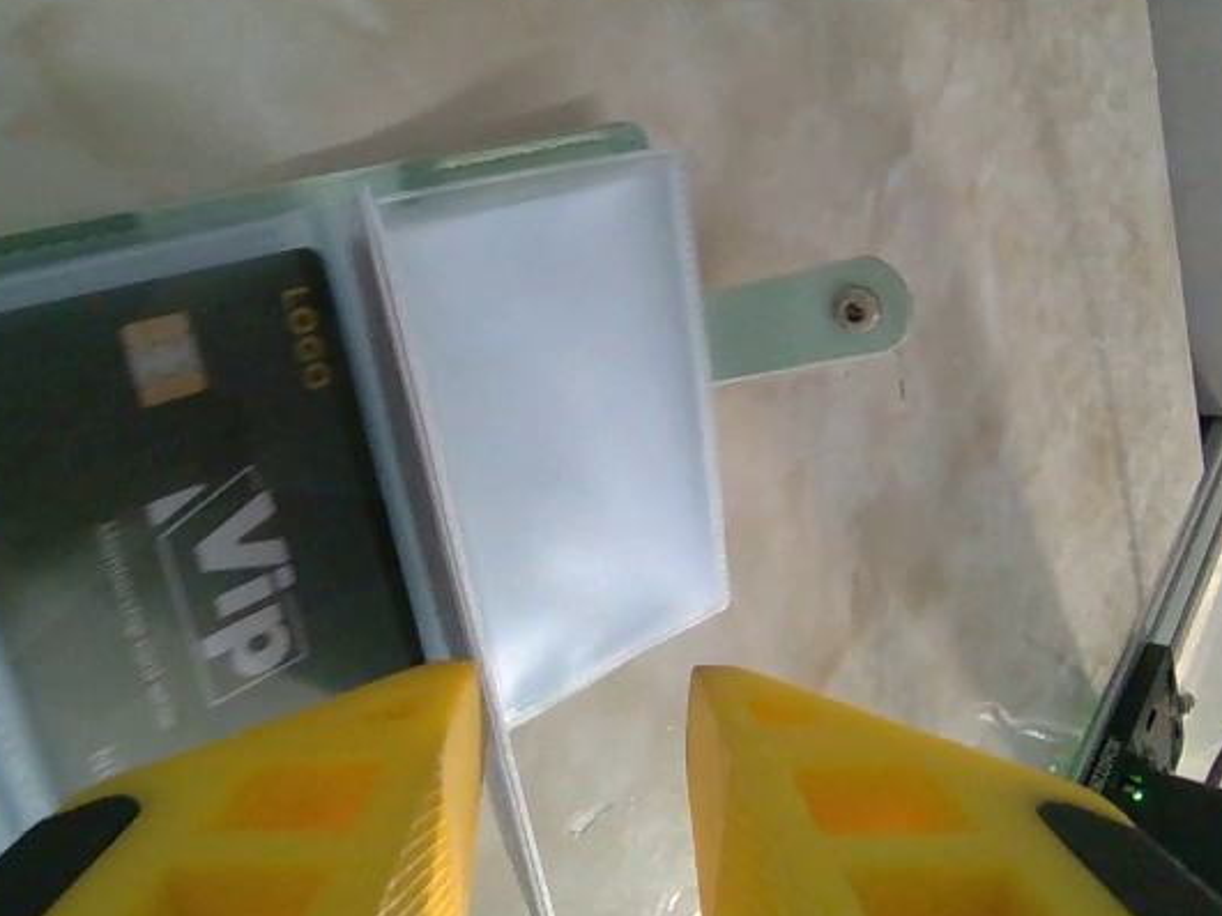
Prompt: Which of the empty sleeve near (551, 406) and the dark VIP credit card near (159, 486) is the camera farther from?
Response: The empty sleeve is the more distant one.

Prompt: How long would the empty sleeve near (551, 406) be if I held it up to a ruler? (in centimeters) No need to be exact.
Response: Maybe 10cm.

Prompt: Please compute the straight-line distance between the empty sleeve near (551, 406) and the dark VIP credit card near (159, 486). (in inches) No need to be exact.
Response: ~3in

